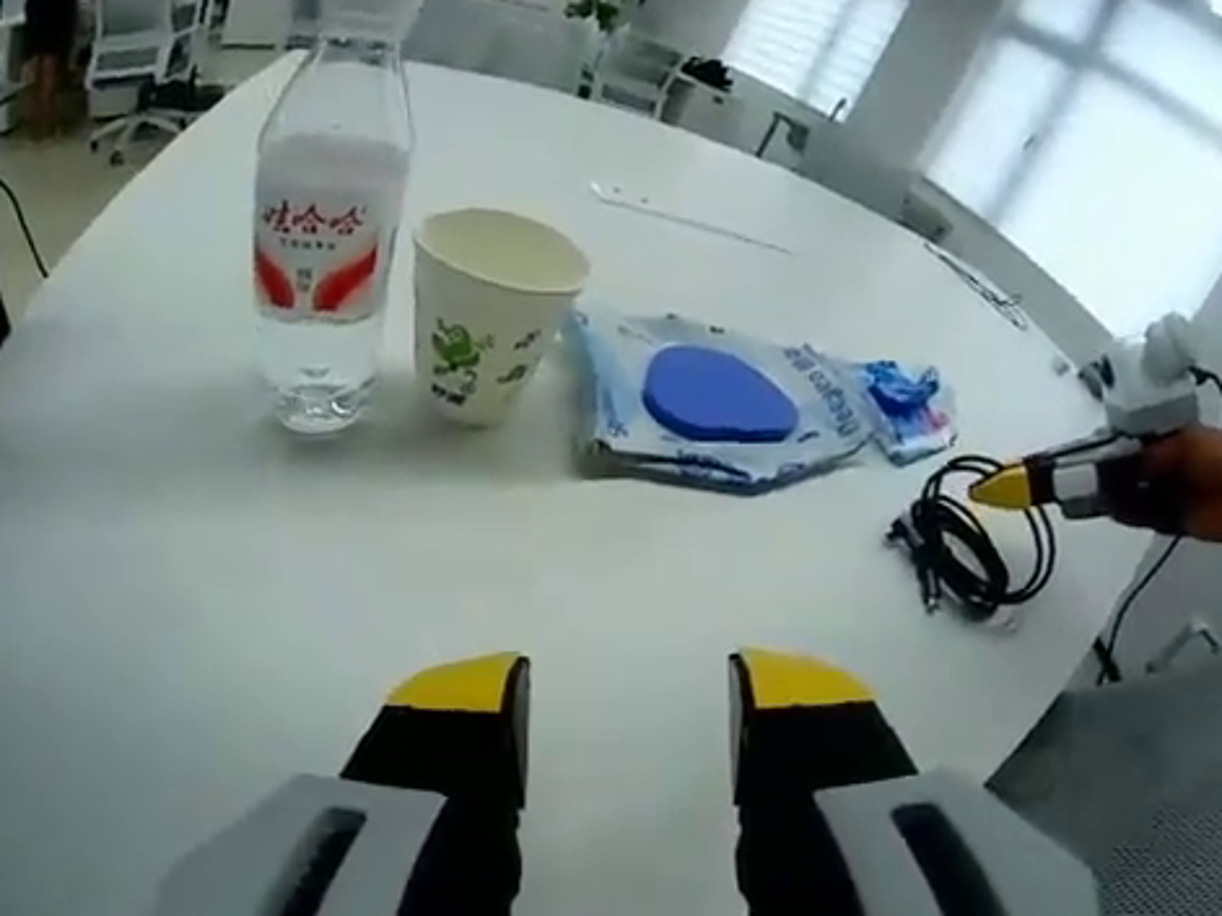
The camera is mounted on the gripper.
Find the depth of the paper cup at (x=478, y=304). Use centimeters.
19.4 cm or so.

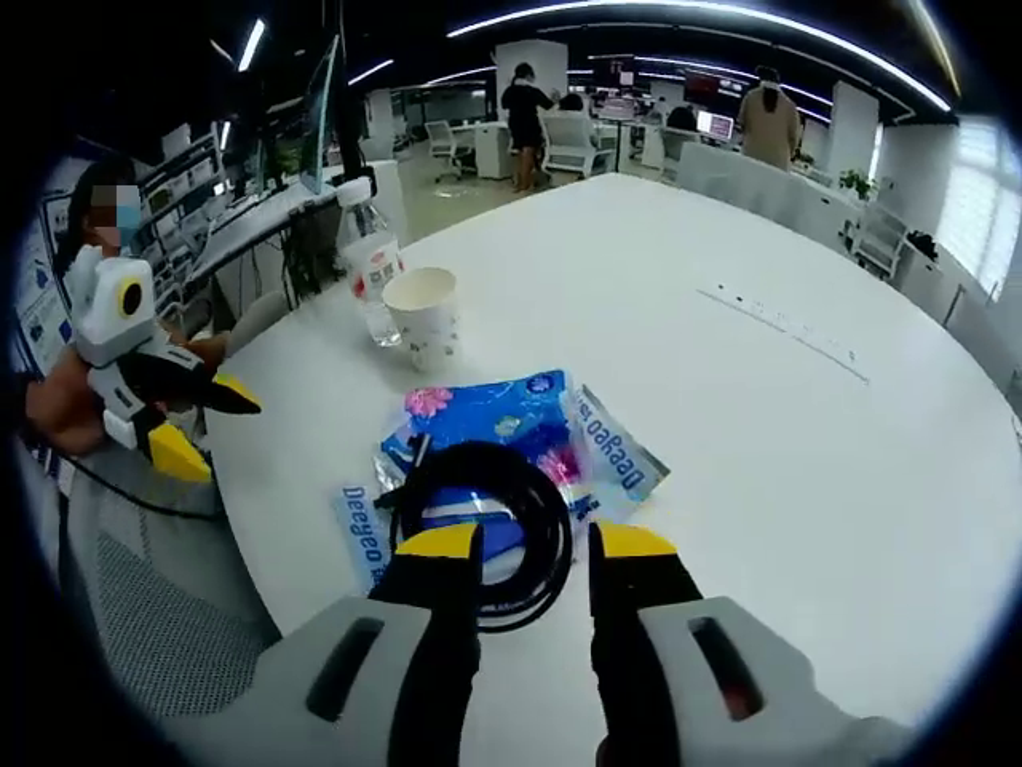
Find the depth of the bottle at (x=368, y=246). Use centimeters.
26.2 cm or so.

